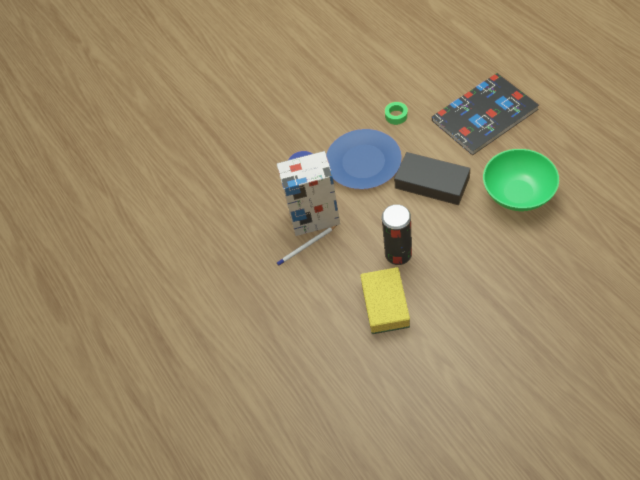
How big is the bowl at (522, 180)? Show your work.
True size ≈ 14.4 cm
Endpoints: (483, 180), (558, 180)
Size in the image = 558 − 483 = 75 px
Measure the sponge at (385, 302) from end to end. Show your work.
True size ≈ 11.4 cm
Endpoints: (379, 271), (391, 330)
Size in the image = √((391 − 379)² + (330 − 271)²) = 60 px
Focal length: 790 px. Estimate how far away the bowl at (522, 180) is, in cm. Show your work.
Distance = focal length × true size ÷ size in the image = 790 × 14.4 ÷ 75 = 151.7 cm
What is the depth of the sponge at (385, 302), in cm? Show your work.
Distance = focal length × true size ÷ size in the image = 790 × 11.4 ÷ 60 = 150.1 cm
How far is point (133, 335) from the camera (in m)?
1.499
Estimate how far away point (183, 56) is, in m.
1.901
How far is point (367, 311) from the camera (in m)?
1.431
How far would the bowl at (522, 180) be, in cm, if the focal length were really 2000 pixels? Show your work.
Distance = focal length × true size ÷ size in the image = 2000 × 14.4 ÷ 75 = 384.0 cm
